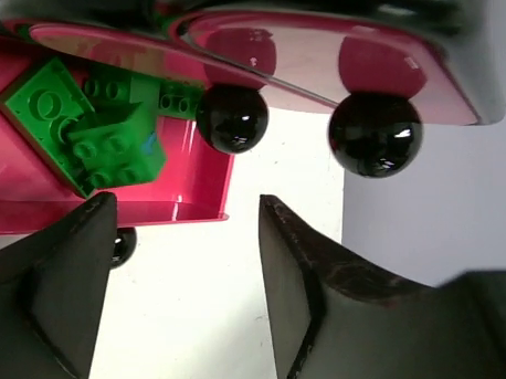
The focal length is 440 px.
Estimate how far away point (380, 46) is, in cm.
8.3
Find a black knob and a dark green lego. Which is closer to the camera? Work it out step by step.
Black knob: pixel (376, 133), depth ≈ 13.7 cm
Dark green lego: pixel (44, 103), depth ≈ 19.2 cm
Compare the depths: 13.7 < 19.2
Closer: black knob
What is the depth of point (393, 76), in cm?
10.9
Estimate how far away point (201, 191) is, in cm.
28.9
